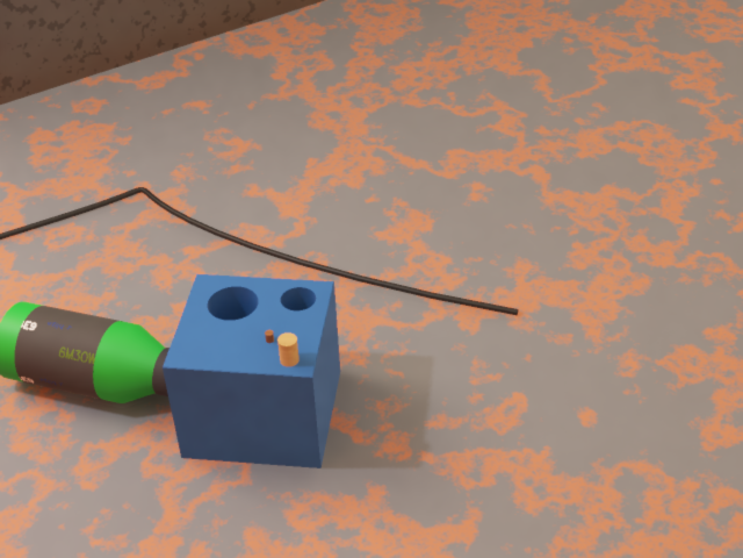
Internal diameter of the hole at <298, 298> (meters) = 0.022
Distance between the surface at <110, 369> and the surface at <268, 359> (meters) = 0.114
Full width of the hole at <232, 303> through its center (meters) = 0.031
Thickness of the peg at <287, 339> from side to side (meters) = 0.011
